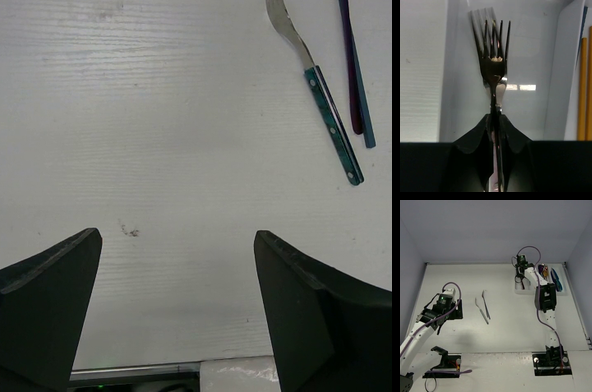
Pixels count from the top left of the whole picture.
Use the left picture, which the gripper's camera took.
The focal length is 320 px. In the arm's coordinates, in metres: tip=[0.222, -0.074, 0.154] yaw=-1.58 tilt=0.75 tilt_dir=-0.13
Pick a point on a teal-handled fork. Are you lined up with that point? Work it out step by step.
Teal-handled fork: pixel (330, 121)
Going straight down, the gripper lands at: (165, 196)
Error right in the picture ~ 0.147 m
Error up in the picture ~ 0.067 m
Picture right, in the arm's axes = (cos(yaw), sin(yaw)) = (cos(-1.58), sin(-1.58)) = (-0.009, -1.000)
Picture up, in the arm's axes = (-sin(yaw), cos(yaw)) = (1.000, -0.009)
Move = error right * picture right + error up * picture up = 0.147 * (-0.009, -1.000) + 0.067 * (1.000, -0.009) = (0.066, -0.148) m
New position = tip + move = (0.222, -0.074) + (0.066, -0.148) = (0.288, -0.222) m
Length of the move = sqrt(0.066**2 + (-0.148)**2) = 0.162 m
Lined up (within 0.02 m)? 0.162 >= 0.02, so no
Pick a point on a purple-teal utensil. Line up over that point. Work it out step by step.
Purple-teal utensil: pixel (354, 79)
Going straight down, the gripper lands at: (165, 196)
Error right in the picture ~ 0.168 m
Error up in the picture ~ 0.104 m
Picture right, in the arm's axes = (cos(yaw), sin(yaw)) = (cos(-1.58), sin(-1.58)) = (-0.009, -1.000)
Picture up, in the arm's axes = (-sin(yaw), cos(yaw)) = (1.000, -0.009)
Move = error right * picture right + error up * picture up = 0.168 * (-0.009, -1.000) + 0.104 * (1.000, -0.009) = (0.102, -0.169) m
New position = tip + move = (0.222, -0.074) + (0.102, -0.169) = (0.324, -0.243) m
Length of the move = sqrt(0.102**2 + (-0.169)**2) = 0.197 m
Lined up already (within 0.02 m)? 0.197 >= 0.02, so no
